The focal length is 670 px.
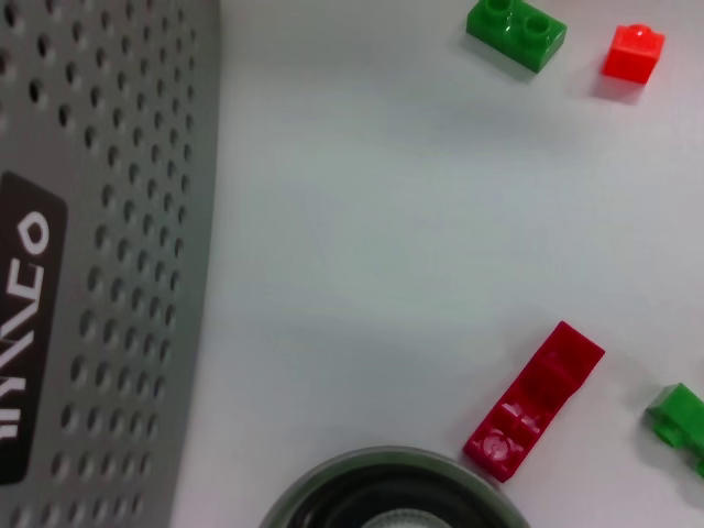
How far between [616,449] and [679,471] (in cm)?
1.8

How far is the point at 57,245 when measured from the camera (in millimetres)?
139

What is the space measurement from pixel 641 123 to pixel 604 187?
2.6cm

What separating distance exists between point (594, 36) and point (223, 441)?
0.618ft

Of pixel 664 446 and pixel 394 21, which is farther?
pixel 394 21

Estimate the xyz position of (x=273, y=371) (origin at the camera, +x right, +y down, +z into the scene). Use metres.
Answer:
(-0.024, 0.034, 0.222)

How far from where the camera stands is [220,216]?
24.0cm

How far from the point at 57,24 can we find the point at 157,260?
0.07m

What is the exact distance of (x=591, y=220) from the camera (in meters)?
0.22

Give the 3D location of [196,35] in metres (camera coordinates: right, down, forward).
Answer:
(-0.048, -0.075, 0.217)

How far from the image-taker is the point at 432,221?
228mm

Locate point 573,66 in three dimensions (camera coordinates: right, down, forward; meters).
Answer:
(0.080, -0.071, 0.236)

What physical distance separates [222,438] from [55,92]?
4.83 inches

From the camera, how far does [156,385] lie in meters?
0.19

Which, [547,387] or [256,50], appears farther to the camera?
[256,50]

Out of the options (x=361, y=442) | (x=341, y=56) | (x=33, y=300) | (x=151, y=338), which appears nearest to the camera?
(x=33, y=300)

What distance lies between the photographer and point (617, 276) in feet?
0.70

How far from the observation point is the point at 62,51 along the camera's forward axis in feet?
0.46

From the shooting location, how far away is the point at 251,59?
0.26m

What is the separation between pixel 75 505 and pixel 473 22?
196 millimetres

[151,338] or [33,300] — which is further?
[151,338]

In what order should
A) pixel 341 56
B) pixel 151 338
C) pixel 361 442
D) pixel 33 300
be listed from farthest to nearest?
pixel 341 56 > pixel 361 442 > pixel 151 338 > pixel 33 300

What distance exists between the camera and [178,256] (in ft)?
0.66
